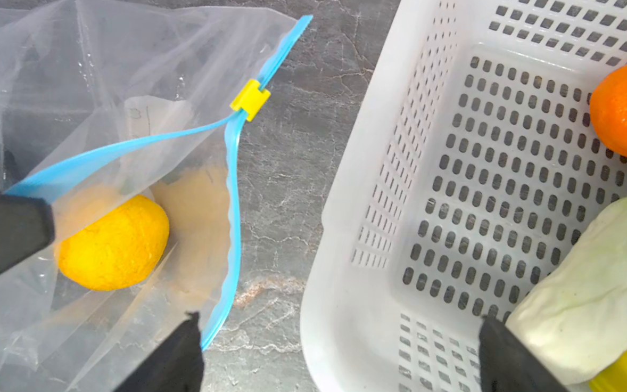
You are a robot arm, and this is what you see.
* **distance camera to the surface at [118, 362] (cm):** 28.6
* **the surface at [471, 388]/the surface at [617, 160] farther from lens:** surface at [617, 160]
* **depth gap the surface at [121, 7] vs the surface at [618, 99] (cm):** 11.9
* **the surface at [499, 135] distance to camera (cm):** 25.7
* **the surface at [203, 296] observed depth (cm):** 28.2
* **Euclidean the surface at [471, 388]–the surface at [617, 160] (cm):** 18.4
